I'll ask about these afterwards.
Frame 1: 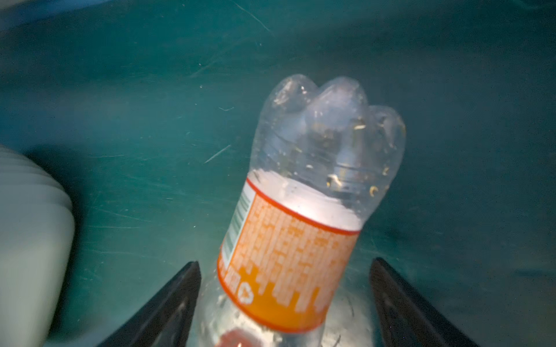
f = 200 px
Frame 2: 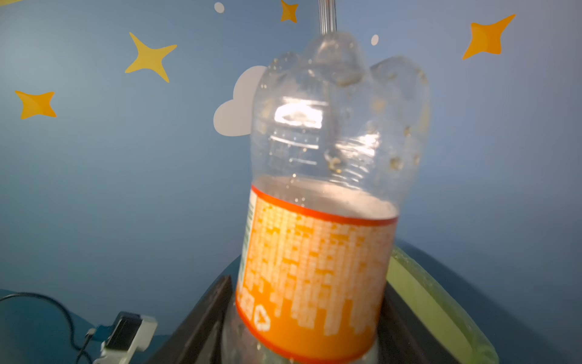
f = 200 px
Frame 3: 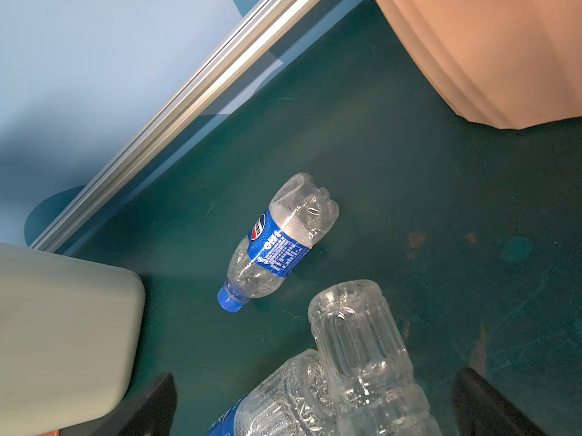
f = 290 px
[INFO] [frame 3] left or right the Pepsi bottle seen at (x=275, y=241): left
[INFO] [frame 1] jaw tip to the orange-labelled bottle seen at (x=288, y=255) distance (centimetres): 3
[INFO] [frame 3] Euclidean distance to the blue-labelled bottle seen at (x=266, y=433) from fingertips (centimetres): 15
